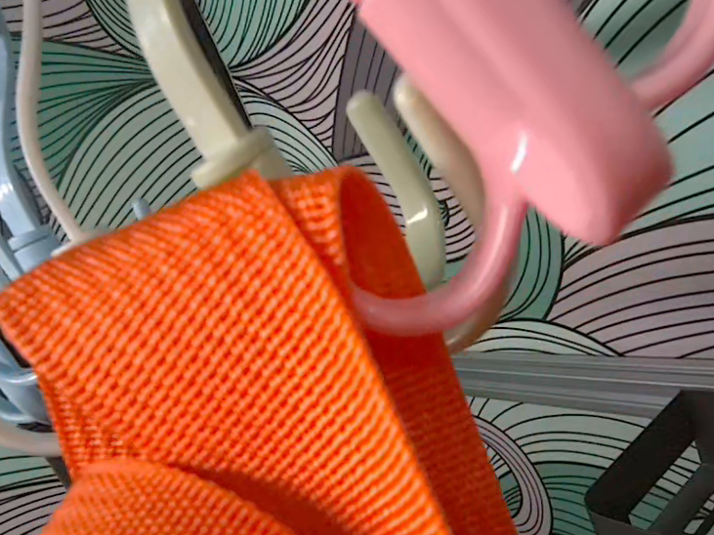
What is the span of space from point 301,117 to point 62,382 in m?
0.642

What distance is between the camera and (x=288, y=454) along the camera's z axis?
0.083 metres

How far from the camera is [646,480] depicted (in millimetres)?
386

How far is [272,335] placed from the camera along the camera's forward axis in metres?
0.082

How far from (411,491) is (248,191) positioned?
0.130 ft

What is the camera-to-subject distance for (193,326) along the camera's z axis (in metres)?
0.084

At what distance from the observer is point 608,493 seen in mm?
367

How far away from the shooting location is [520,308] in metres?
0.565

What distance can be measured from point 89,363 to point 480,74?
58 mm

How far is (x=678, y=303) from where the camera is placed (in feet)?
1.440

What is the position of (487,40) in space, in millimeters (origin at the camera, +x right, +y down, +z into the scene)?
(14, -21, 70)

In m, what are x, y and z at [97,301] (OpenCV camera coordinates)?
(-0.032, 0.004, 0.085)

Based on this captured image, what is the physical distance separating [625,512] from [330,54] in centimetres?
44.7

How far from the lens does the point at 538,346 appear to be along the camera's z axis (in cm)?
56.4

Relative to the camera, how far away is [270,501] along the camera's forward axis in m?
0.084

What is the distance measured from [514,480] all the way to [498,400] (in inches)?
4.18

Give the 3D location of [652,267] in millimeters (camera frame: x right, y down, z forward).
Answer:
(205, 1, 445)

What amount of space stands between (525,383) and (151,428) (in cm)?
50.4
